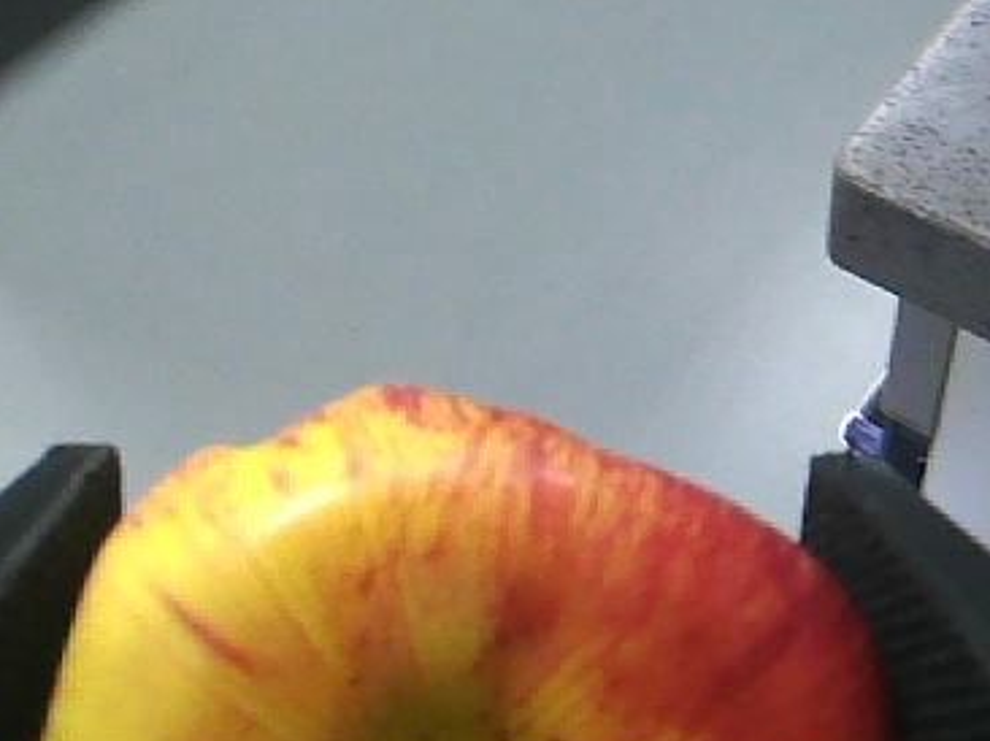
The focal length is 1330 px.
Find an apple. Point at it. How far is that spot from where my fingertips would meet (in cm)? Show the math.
Where the fingertips would meet: at (474, 541), depth ≈ 12.0 cm
Apple: at (423, 647), depth ≈ 8.8 cm
Ahead = object depth - fingertip depth = 8.8 - 12.0 = -3.2 cm
Right of the fingertips ≈ -0.3 cm
Down from the fingertips ≈ -0.1 cm
Distance = √(ahead² + right² + down²) = √((-3.2)² + (-0.3)² + (-0.1)²) = 3.2 cm
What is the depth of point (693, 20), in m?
1.63
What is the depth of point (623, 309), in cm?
136.5
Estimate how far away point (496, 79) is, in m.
1.61
